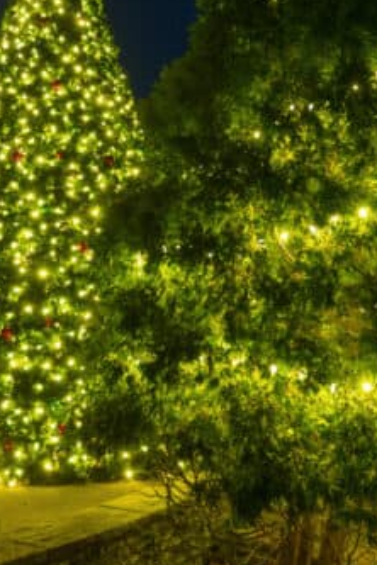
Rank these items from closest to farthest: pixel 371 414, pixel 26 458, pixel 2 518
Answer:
pixel 371 414
pixel 2 518
pixel 26 458

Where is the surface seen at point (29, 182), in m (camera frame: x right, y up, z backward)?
(-1.46, 0.92, -6.92)

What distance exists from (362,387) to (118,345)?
52.3 inches

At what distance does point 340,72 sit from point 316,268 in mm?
1022

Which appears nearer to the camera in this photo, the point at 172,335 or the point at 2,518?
the point at 172,335

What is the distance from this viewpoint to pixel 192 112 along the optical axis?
4.24 metres

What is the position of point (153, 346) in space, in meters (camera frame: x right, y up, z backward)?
(-0.18, -0.33, -4.03)

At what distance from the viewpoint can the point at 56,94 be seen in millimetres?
7122

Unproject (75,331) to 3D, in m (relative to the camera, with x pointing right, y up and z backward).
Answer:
(-0.98, -0.42, -6.64)

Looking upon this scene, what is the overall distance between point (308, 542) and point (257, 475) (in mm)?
1303

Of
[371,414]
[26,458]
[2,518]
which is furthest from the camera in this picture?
[26,458]

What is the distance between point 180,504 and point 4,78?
4361 mm

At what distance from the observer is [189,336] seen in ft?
13.0

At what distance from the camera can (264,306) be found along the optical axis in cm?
381

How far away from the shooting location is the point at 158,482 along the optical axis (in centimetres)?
664

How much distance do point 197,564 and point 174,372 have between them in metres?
2.14

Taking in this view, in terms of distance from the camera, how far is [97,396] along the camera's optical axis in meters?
4.36

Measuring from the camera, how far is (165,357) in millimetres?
3945

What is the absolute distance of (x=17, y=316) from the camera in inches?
261

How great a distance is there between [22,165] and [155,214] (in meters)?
3.27

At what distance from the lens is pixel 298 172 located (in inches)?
151

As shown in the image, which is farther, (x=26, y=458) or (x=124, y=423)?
(x=26, y=458)
